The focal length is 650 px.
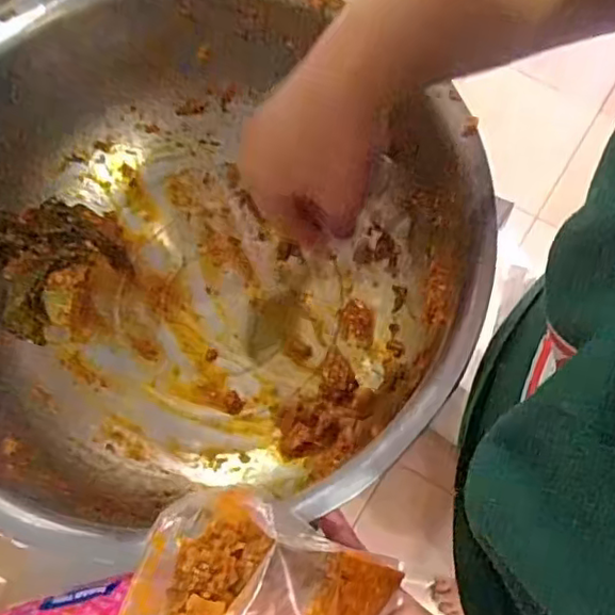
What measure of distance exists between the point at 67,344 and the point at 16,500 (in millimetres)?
170

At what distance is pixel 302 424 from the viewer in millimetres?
474

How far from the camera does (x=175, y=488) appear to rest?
18.38 inches

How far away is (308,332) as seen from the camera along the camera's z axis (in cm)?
51.5

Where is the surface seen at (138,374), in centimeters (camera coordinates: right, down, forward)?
(-12.9, 5.4, 52.1)

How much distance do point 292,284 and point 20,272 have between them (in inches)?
7.90

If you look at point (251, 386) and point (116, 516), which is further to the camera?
point (251, 386)

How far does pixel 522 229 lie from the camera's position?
1404 mm

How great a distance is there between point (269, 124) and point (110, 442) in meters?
0.270

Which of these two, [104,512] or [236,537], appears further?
[104,512]

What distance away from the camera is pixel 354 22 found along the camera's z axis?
32.7cm

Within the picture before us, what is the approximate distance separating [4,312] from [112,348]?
0.077 meters

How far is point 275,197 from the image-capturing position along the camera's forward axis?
0.376 m

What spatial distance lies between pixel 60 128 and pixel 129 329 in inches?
6.18

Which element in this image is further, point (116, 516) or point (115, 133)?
point (115, 133)

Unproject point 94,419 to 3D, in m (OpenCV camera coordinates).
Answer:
(-0.158, 0.086, 0.504)

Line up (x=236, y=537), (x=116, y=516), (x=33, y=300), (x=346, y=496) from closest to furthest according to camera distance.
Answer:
(x=236, y=537) < (x=346, y=496) < (x=116, y=516) < (x=33, y=300)

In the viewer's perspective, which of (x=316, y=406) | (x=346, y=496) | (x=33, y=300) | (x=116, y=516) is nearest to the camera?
(x=346, y=496)

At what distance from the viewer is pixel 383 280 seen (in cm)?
51.7

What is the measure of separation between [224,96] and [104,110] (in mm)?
92

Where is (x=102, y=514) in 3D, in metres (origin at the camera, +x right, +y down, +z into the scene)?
(-0.131, 0.135, 0.425)

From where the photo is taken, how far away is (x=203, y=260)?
1.800 feet

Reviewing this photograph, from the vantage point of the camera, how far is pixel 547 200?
137.4 cm
